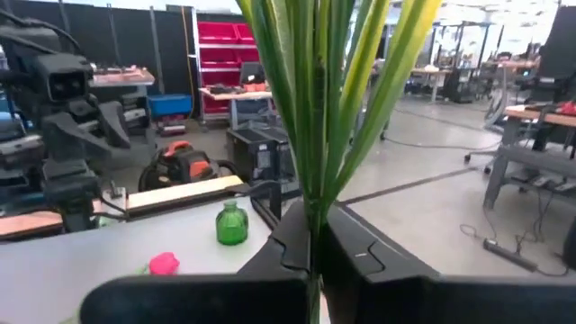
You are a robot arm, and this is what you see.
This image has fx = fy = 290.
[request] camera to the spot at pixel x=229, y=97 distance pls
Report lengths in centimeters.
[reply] 304.5 cm
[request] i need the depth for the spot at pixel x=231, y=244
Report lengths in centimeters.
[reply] 58.5 cm
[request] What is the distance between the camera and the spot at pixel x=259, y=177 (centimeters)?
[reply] 242.5 cm
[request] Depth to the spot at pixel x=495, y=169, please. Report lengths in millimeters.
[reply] 2398 mm
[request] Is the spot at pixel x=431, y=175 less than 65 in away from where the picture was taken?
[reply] no
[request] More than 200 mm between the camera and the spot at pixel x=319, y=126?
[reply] no
